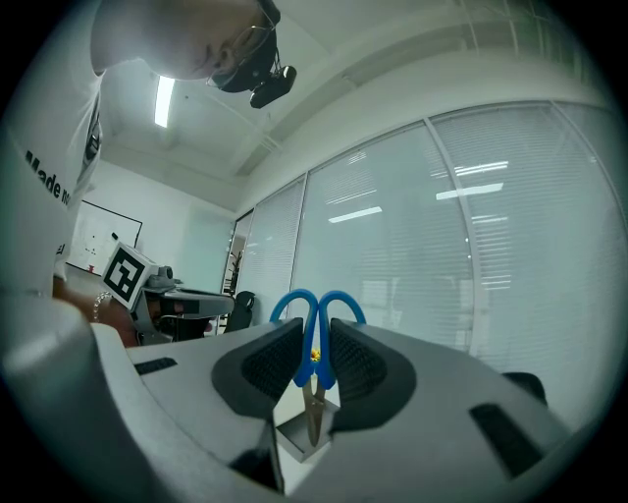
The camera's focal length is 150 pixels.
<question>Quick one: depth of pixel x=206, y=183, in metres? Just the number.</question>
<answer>2.170</answer>
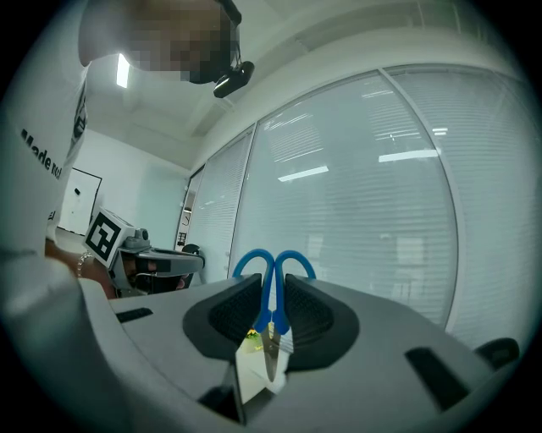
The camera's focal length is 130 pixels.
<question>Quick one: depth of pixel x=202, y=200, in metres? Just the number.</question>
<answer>1.322</answer>
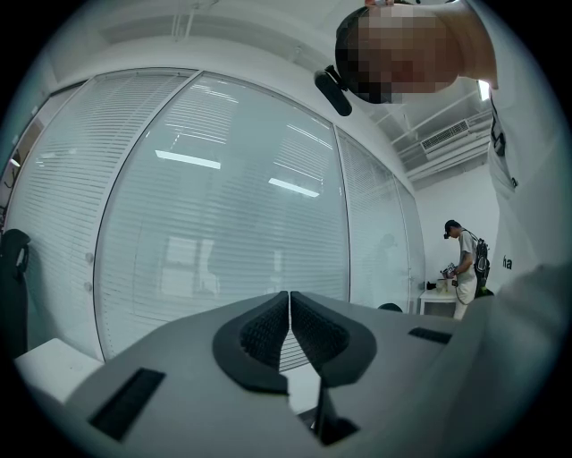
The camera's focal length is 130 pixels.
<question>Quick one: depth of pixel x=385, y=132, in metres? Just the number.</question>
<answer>1.732</answer>
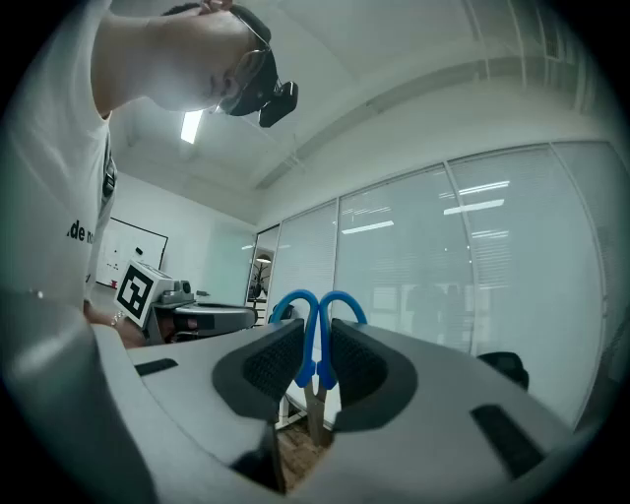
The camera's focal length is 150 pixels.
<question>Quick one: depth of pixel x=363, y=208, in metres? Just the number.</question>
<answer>1.280</answer>
